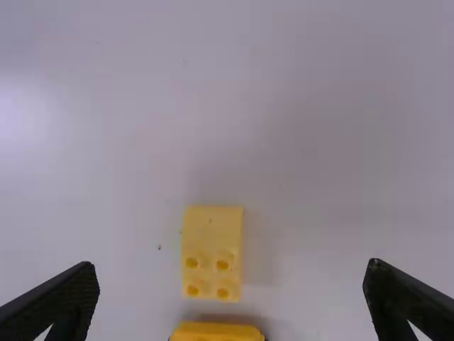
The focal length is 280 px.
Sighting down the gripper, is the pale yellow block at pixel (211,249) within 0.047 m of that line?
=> Yep.
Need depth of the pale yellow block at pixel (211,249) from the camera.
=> About 0.136 m.
